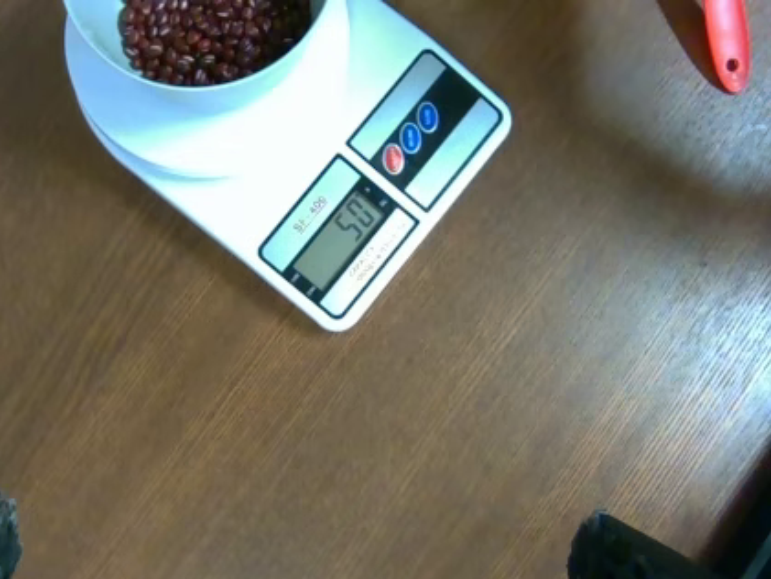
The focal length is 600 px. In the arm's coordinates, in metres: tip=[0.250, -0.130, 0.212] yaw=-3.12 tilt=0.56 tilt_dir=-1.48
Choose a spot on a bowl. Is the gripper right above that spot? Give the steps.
Bowl: pixel (101, 28)
Spot straight below the gripper: (320, 436)
Error right in the picture ~ -0.099 m
Error up in the picture ~ 0.187 m
Picture right, in the arm's axes = (cos(yaw), sin(yaw)) = (cos(-3.12), sin(-3.12)) = (-1.000, -0.022)
Picture up, in the arm's axes = (-sin(yaw), cos(yaw)) = (0.022, -1.000)
Move = error right * picture right + error up * picture up = -0.099 * (-1.000, -0.022) + 0.187 * (0.022, -1.000) = (0.103, -0.185) m
New position = tip + move = (0.250, -0.130) + (0.103, -0.185) = (0.353, -0.315) m
Length of the move = sqrt(0.103**2 + (-0.185)**2) = 0.212 m
Lined up (within 0.02 m)? 0.212 >= 0.02, so no
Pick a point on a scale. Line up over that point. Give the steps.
Scale: pixel (315, 174)
Spot straight below the gripper: (320, 436)
Error right in the picture ~ -0.002 m
Error up in the picture ~ 0.135 m
Picture right, in the arm's axes = (cos(yaw), sin(yaw)) = (cos(-3.12), sin(-3.12)) = (-1.000, -0.022)
Picture up, in the arm's axes = (-sin(yaw), cos(yaw)) = (0.022, -1.000)
Move = error right * picture right + error up * picture up = -0.002 * (-1.000, -0.022) + 0.135 * (0.022, -1.000) = (0.005, -0.135) m
New position = tip + move = (0.250, -0.130) + (0.005, -0.135) = (0.255, -0.265) m
Length of the move = sqrt(0.005**2 + (-0.135)**2) = 0.135 m
Lined up before moving (within 0.02 m)? 0.135 >= 0.02, so no
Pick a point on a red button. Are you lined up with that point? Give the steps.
Red button: pixel (394, 156)
Spot straight below the gripper: (320, 436)
Error right in the picture ~ 0.038 m
Error up in the picture ~ 0.146 m
Picture right, in the arm's axes = (cos(yaw), sin(yaw)) = (cos(-3.12), sin(-3.12)) = (-1.000, -0.022)
Picture up, in the arm's axes = (-sin(yaw), cos(yaw)) = (0.022, -1.000)
Move = error right * picture right + error up * picture up = 0.038 * (-1.000, -0.022) + 0.146 * (0.022, -1.000) = (-0.035, -0.147) m
New position = tip + move = (0.250, -0.130) + (-0.035, -0.147) = (0.215, -0.277) m
Length of the move = sqrt((-0.035)**2 + (-0.147)**2) = 0.151 m
Lined up (within 0.02 m)? 0.151 >= 0.02, so no
